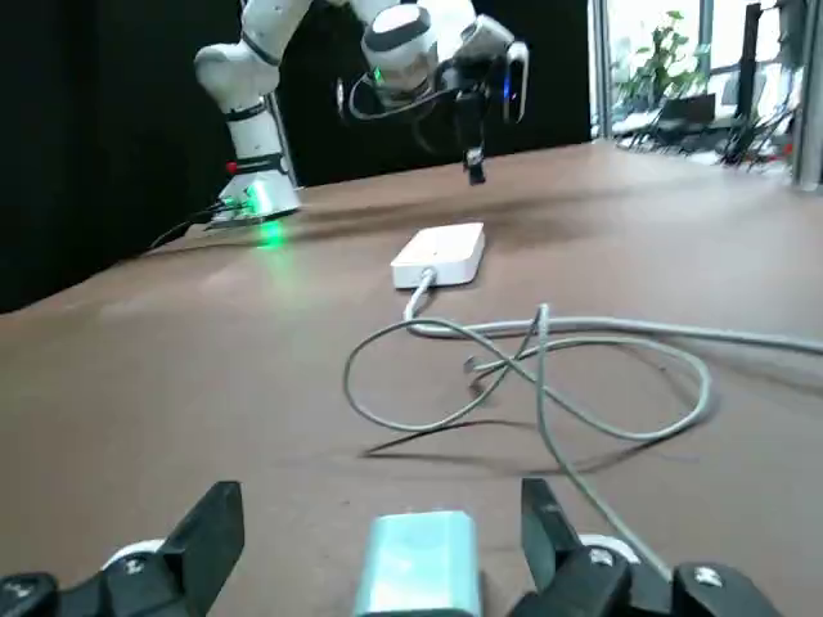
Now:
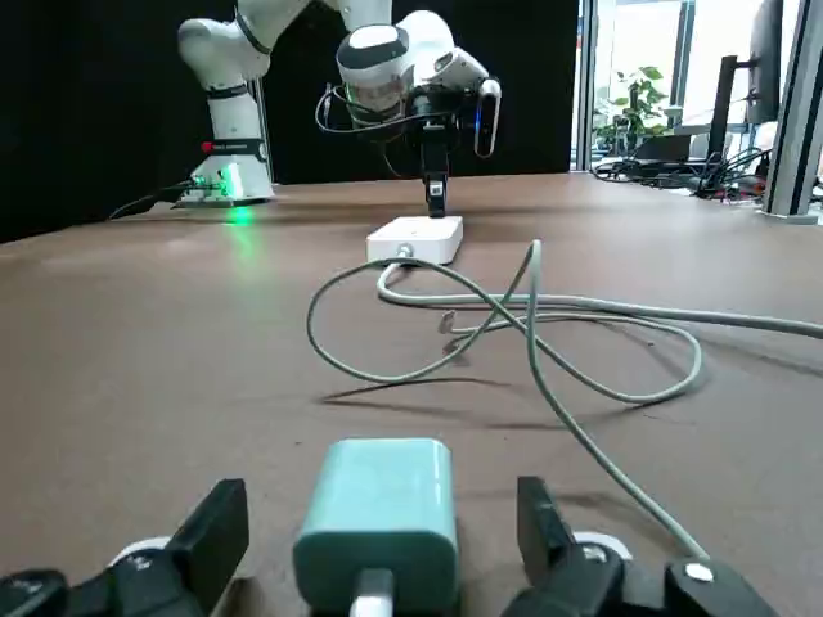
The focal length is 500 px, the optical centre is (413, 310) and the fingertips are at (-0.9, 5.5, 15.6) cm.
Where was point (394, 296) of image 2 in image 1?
[422, 329]
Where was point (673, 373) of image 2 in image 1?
[682, 402]
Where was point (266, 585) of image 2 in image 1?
out of view
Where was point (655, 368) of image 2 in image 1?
[665, 397]
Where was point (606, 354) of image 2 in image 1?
[621, 383]
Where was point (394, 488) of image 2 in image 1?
[427, 565]
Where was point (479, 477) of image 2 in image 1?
[499, 531]
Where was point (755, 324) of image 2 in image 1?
[765, 344]
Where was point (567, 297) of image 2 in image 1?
[588, 319]
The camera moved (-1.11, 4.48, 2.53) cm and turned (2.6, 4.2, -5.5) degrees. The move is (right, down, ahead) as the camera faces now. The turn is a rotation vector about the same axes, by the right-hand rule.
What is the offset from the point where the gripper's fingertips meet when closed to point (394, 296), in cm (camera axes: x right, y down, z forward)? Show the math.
In image 1: (422, 329)
Lens distortion: small
Corrected for the turn = (422, 329) rotated by (-2.6, -4.2, 5.5) degrees = (382, 351)
Shift in y = 351 - 296 = 55 px
Pixels from centre = 351 - 310 = 41 px
Depth = (focal length × move down - pixels from centre × move ahead) / shift = (500 × 4.48 - 41 × 2.53) / 55 = (2240 - 103.73) / 55 = 2136.27 / 55 = 38.8 cm
Right of the camera = (x - centre x) × depth / focal length = (394 - 413) × 38.8 / 500 = -1.5 cm
Down from the camera = (y - centre y) × depth / focal length = (296 - 310) × 38.8 / 500 = -1.1 cm
From the fingertips = (right, down, depth) - fingertips = (-1.5, -1.1, 38.8) - (-0.9, 5.5, 15.6) = (-0.6, -6.6, 23.2) cm
Between the fingers? no
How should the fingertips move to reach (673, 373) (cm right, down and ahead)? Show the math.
In image 1: (682, 402)
Lens distortion: small
Corrected for the turn = (682, 402) rotated by (-2.6, -4.2, 5.5) degrees = (628, 445)
Shift in y = 445 - 373 = 72 px
Pixels from centre = 445 - 310 = 135 px
Depth = (focal length × move down - pixels from centre × move ahead) / shift = (500 × 4.48 - 135 × 2.53) / 72 = (2240 - 341.55) / 72 = 1898.45 / 72 = 26.4 cm
Right of the camera ≈ 13.9 cm
Down from the camera ≈ 3.3 cm
From the fingertips = (right, down, depth) - fingertips = (13.9, 3.3, 26.4) - (-0.9, 5.5, 15.6) = (14.8, -2.2, 10.8) cm
Between the fingers? no
